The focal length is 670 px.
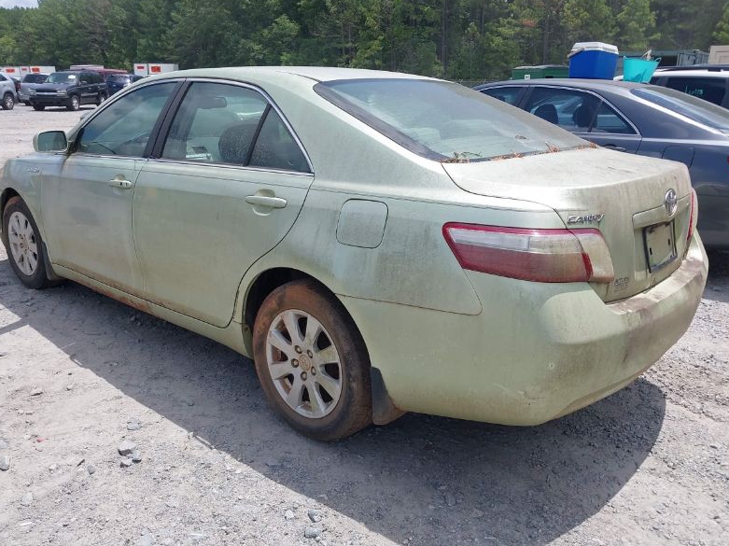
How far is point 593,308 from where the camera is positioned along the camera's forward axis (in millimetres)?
2438

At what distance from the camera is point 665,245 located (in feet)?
9.70

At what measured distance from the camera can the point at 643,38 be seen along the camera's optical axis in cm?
4276

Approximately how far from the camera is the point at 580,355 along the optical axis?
2.40 m

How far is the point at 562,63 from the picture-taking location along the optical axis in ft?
149

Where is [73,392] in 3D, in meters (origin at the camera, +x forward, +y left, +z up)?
(3.61, 1.57, -0.64)

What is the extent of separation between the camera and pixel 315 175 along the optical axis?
295 cm

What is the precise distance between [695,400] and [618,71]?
17.9 meters

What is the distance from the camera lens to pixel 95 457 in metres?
3.01

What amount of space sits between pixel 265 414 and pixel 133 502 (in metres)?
0.84

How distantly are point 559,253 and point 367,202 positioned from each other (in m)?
0.78

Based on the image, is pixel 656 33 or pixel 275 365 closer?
pixel 275 365

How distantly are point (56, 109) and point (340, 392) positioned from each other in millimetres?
33763

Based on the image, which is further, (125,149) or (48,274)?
(48,274)

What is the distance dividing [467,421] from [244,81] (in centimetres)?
207

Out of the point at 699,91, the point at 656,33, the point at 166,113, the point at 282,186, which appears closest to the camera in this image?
the point at 282,186

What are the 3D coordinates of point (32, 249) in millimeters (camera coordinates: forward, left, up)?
(4956, 2462, 173)

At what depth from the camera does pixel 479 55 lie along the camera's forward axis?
2036 inches

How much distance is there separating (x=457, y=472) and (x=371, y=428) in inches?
20.2

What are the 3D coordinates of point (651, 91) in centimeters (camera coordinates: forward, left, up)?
(606, -258, 164)

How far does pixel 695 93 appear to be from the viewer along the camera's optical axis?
28.0ft

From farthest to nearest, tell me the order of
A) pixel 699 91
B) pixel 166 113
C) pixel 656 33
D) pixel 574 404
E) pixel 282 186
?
pixel 656 33 → pixel 699 91 → pixel 166 113 → pixel 282 186 → pixel 574 404
